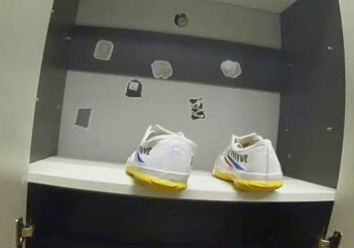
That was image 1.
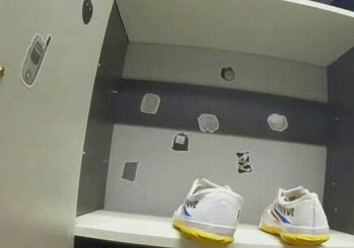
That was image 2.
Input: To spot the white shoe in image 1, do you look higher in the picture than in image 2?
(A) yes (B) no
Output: A
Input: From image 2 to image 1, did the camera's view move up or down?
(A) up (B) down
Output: B
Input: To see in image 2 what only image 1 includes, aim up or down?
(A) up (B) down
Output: B
